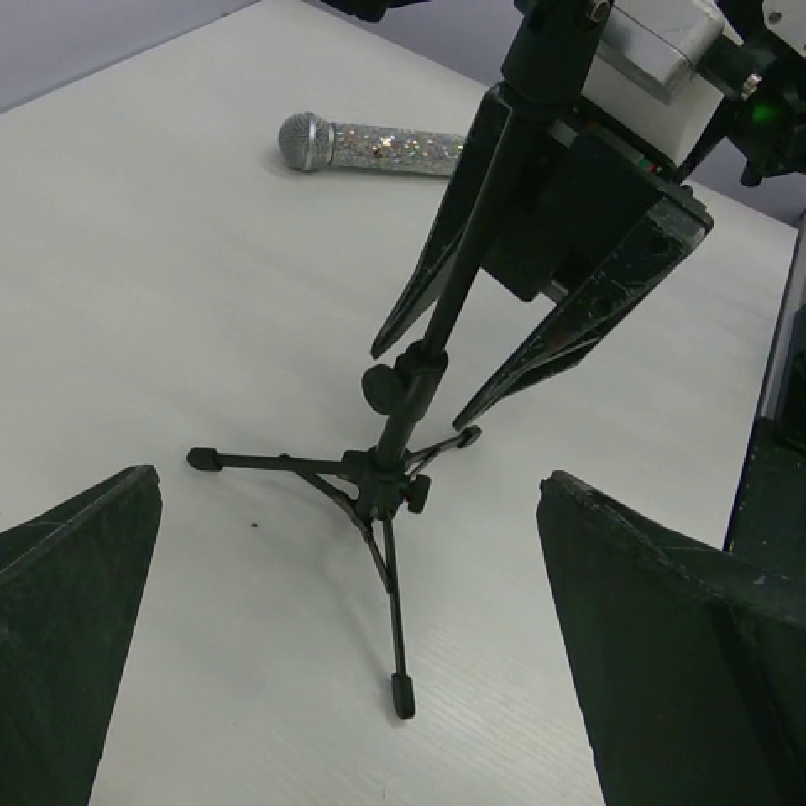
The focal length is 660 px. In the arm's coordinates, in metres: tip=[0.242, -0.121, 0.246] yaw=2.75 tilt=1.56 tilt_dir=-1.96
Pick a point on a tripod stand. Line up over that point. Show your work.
Tripod stand: at (553, 49)
Going straight down, the gripper lands at: (287, 734)
Error right in the image ≈ 0.051 m
Error up in the image ≈ 0.111 m
Image right, in the arm's axes = (cos(yaw), sin(yaw)) = (cos(2.75), sin(2.75)) = (-0.924, 0.382)
Image up, in the arm's axes = (-sin(yaw), cos(yaw)) = (-0.382, -0.924)
Move = error right * image right + error up * image up = 0.051 * (-0.924, 0.382) + 0.111 * (-0.382, -0.924) = (-0.090, -0.083) m
New position = tip + move = (0.242, -0.121) + (-0.090, -0.083) = (0.152, -0.204) m
Length of the move = sqrt((-0.090)^2 + (-0.083)^2) = 0.122 m
Lined up before moving (within 0.02 m)? 0.122 >= 0.02, so no
